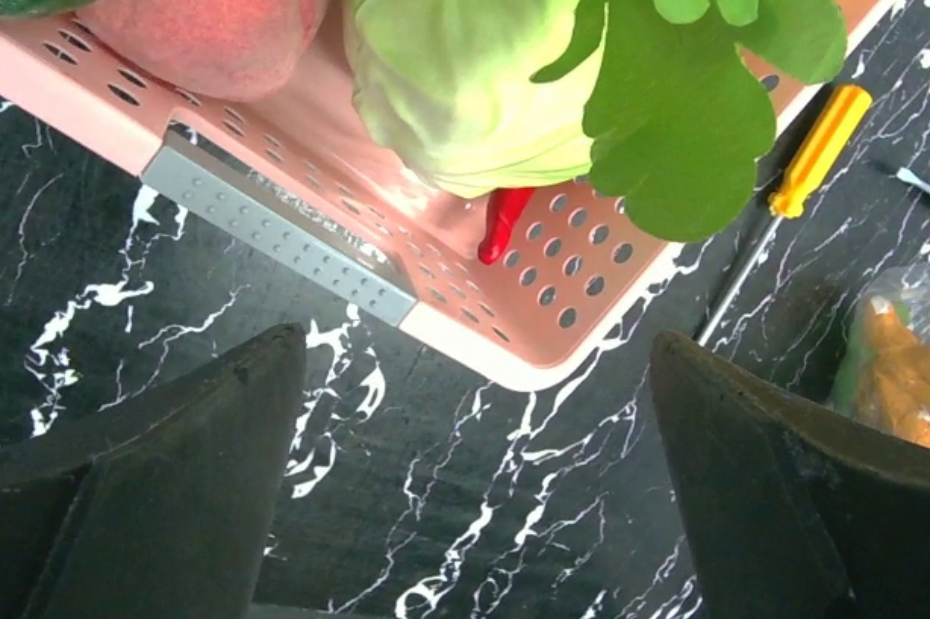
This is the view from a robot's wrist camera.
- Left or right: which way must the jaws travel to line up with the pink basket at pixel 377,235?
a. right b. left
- b
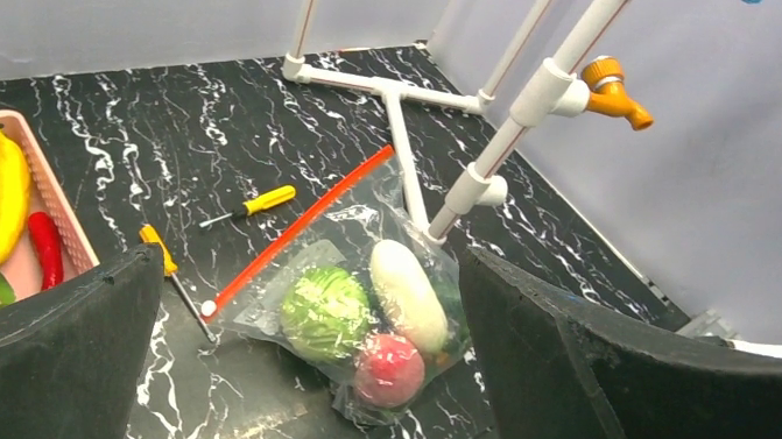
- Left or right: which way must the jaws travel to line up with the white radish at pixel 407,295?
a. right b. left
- a
